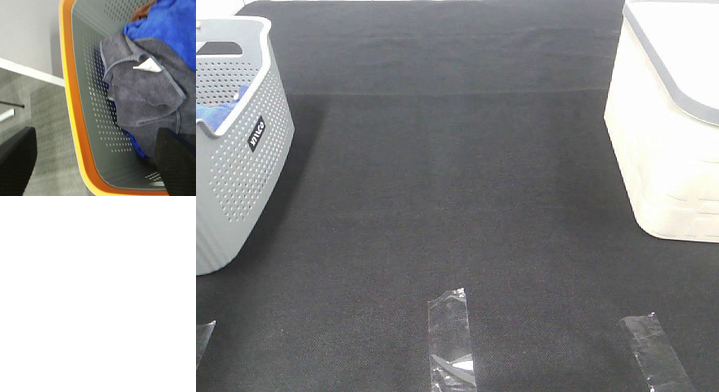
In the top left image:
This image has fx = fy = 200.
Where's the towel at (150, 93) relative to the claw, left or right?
Right

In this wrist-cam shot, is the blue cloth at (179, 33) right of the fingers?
Yep

